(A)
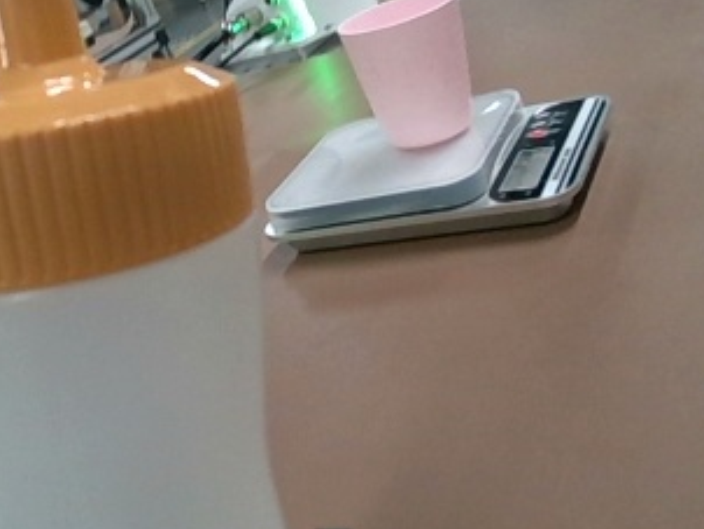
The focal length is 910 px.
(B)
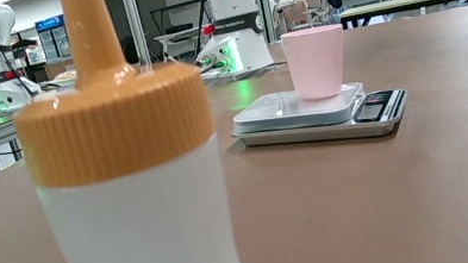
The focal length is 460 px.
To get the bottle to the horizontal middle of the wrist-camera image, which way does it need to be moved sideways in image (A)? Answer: right
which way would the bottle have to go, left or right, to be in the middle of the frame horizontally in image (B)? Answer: right
